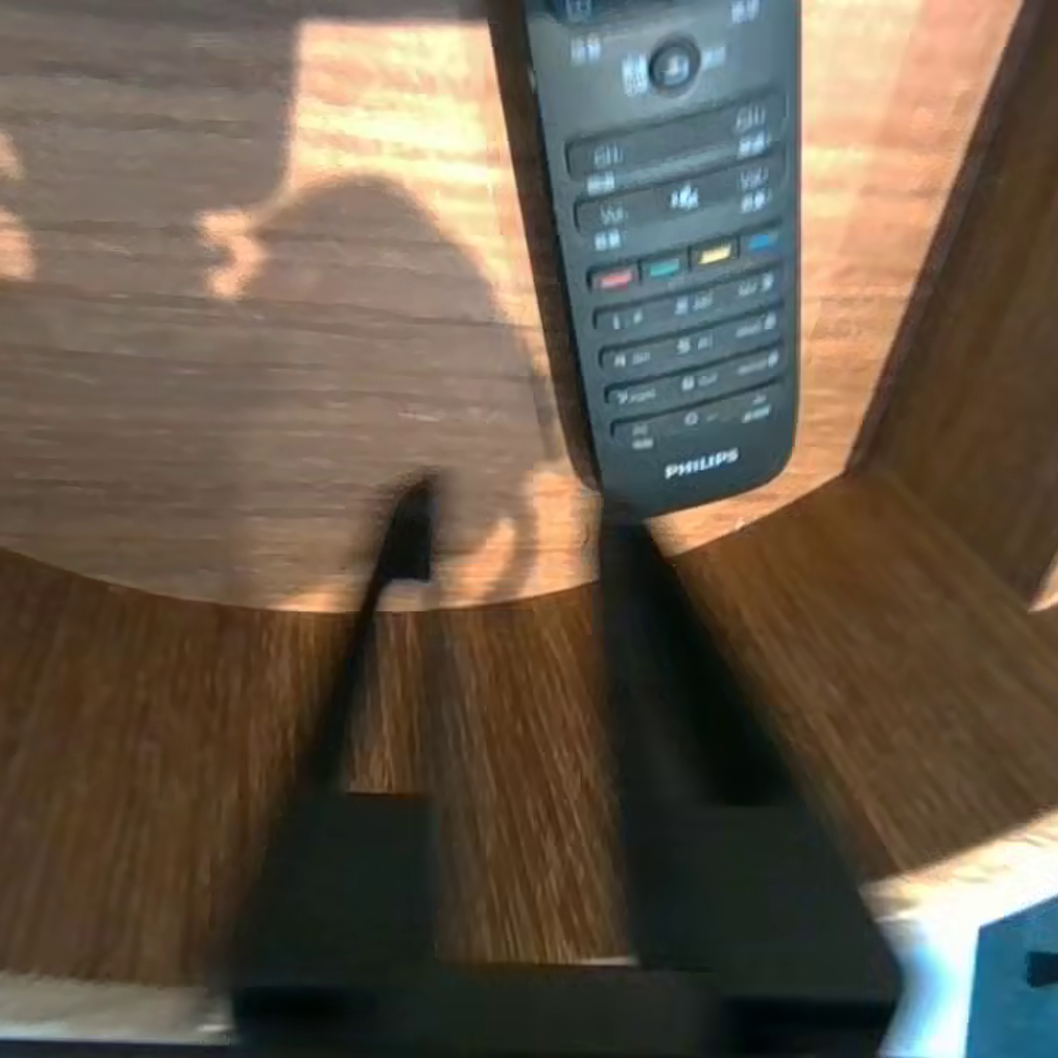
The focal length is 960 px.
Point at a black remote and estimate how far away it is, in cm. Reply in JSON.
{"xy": [664, 75], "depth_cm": 16.9}
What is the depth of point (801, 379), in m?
0.228
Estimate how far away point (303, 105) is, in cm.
18.3
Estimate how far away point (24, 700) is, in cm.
19.3
